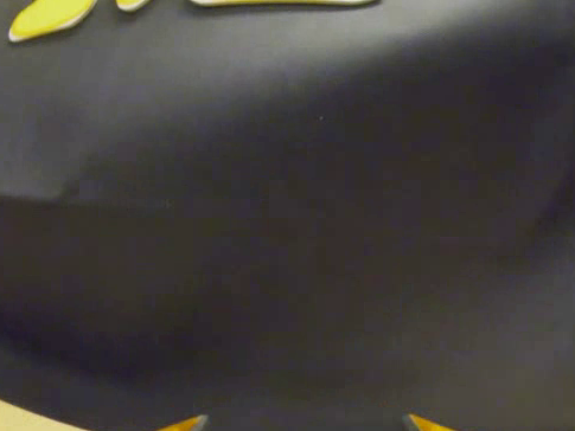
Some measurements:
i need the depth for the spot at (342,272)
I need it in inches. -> Approximately 8.8 in
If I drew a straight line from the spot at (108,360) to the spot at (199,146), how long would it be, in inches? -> Approximately 7.1 in
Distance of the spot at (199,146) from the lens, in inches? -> Approximately 8.6 in
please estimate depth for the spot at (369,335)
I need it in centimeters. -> Approximately 22.4 cm
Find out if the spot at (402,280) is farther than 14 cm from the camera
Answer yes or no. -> Yes
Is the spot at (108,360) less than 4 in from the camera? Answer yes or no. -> No
